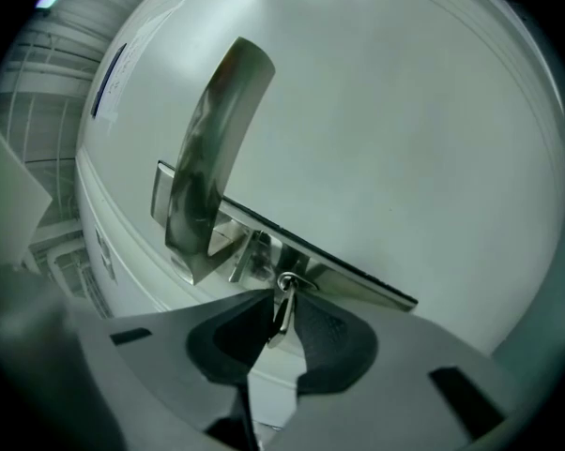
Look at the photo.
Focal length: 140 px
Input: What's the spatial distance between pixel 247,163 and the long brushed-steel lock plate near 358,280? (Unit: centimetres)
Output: 13.3 centimetres.
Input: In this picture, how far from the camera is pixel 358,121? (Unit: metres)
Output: 0.081 metres.
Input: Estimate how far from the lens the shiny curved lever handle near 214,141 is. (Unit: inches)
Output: 1.8 inches.
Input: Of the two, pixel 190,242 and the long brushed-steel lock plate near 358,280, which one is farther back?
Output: The long brushed-steel lock plate near 358,280.
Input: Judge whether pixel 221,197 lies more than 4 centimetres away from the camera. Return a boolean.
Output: True
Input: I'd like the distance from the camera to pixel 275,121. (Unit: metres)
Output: 0.094 metres.
